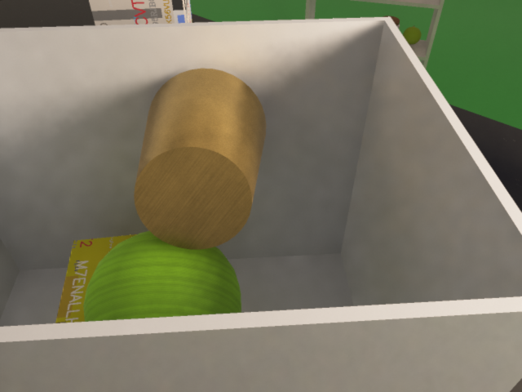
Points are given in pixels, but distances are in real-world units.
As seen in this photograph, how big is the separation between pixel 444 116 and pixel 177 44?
0.159 m

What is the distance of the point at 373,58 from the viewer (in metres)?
0.282

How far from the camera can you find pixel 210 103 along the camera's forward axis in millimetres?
235

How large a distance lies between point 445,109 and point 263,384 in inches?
5.40

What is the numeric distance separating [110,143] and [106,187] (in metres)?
0.043

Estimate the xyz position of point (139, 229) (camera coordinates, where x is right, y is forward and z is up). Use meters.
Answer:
(-0.102, 0.377, -0.028)

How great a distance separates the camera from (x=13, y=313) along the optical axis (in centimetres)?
37.1

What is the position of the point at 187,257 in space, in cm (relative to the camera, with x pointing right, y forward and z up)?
(-3.6, 21.9, -3.0)

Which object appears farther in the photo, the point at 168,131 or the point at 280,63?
the point at 280,63

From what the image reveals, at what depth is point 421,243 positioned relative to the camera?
0.226 metres

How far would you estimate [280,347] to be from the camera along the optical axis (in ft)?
0.425

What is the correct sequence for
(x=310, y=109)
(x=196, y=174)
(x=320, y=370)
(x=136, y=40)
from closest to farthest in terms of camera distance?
(x=320, y=370) → (x=196, y=174) → (x=136, y=40) → (x=310, y=109)

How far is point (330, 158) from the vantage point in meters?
0.336

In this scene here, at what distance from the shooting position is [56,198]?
0.347 m

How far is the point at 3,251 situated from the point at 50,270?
1.69 inches

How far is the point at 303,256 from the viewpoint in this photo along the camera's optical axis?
1.356 ft

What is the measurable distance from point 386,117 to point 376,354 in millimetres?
170

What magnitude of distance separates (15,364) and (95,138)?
0.683 ft

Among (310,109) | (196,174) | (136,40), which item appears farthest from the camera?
(310,109)

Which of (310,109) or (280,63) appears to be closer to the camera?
(280,63)

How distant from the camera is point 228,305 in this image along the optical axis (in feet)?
0.735

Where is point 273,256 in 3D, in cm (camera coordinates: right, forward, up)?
(1.2, 41.2, -5.5)
